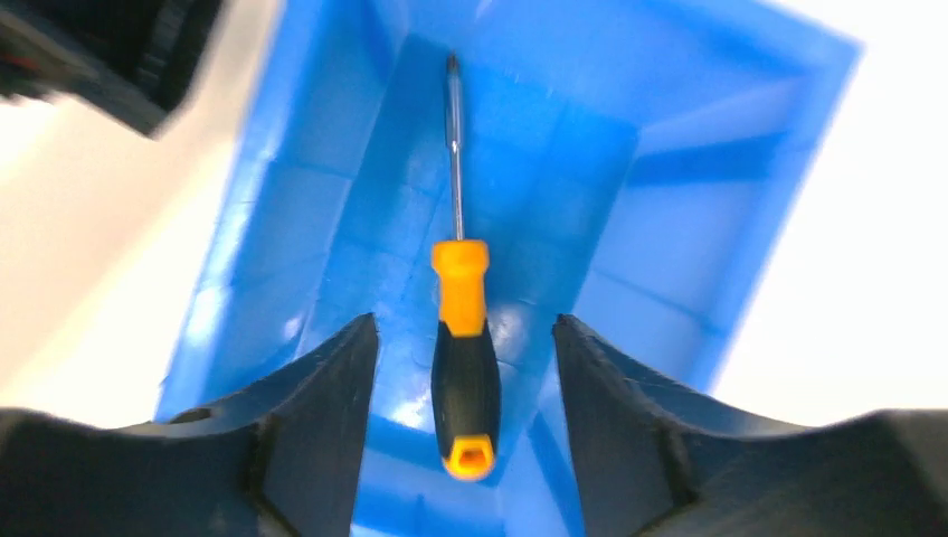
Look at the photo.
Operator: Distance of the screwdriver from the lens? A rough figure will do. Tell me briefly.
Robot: Maybe 22cm.
